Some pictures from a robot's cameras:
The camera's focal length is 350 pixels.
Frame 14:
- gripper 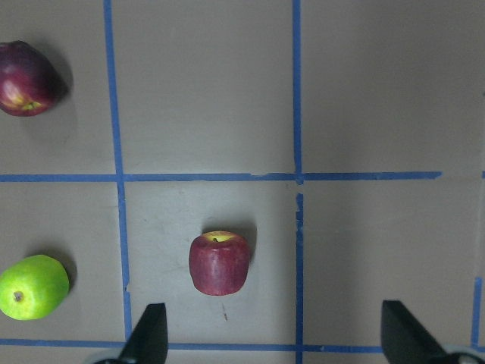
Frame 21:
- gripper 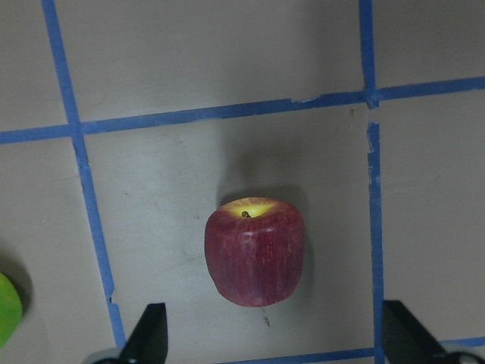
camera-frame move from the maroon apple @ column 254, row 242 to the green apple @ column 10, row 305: 8.0 in to the left, 2.5 in down and 2.5 in forward
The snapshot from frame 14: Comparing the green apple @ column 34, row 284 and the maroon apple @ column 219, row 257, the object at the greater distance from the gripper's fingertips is the green apple.
